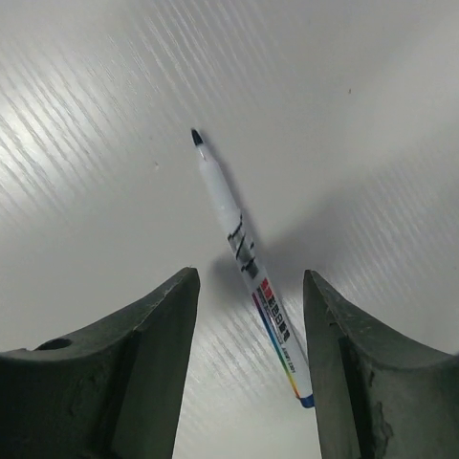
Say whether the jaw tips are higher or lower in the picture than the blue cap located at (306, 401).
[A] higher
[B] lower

A

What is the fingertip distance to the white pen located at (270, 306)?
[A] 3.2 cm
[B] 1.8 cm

B

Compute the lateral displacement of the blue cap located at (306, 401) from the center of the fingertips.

1.8 cm to the right

